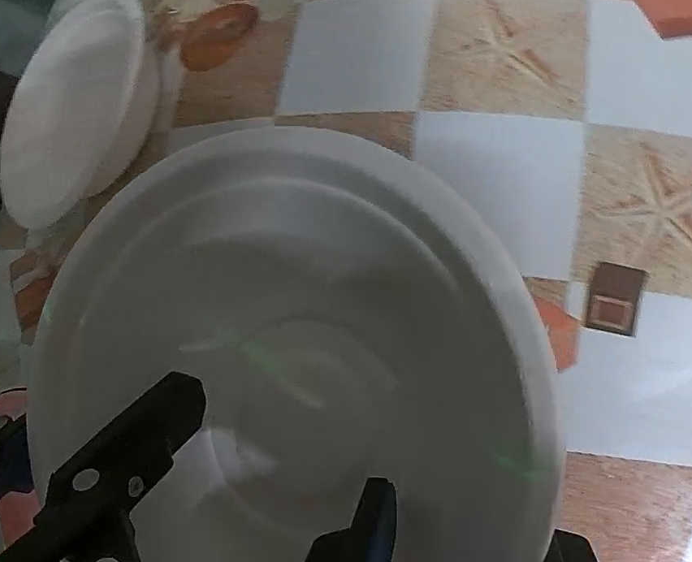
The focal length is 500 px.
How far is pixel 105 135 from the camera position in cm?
19.1

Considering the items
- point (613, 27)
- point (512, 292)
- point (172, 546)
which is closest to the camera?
point (512, 292)

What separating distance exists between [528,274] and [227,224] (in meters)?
0.101

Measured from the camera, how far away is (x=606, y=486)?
147 millimetres

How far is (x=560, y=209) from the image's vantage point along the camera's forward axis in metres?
0.160

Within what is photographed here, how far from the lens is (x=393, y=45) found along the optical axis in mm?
189

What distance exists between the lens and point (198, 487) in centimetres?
13.6

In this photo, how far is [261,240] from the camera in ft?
0.387

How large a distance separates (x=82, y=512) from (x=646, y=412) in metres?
0.164

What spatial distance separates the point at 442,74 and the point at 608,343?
0.384 feet

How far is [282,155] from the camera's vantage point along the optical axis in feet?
0.326

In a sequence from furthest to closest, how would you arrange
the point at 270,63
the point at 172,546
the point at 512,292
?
the point at 270,63
the point at 172,546
the point at 512,292

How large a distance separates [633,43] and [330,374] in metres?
0.159

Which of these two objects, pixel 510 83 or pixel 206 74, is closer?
pixel 510 83

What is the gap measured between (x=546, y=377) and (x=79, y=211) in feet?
0.880

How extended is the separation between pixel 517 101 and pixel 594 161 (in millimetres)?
35

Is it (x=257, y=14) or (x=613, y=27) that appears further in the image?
(x=257, y=14)

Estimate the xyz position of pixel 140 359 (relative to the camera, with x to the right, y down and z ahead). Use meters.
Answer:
(-0.055, 0.019, 0.126)

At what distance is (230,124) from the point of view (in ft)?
0.717

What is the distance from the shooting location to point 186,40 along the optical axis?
237 millimetres

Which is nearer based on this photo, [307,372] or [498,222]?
[307,372]

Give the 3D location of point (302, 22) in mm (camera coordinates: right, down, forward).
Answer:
(-25, -118, 208)

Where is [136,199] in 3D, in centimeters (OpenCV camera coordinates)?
(-4.8, -2.0, 10.7)
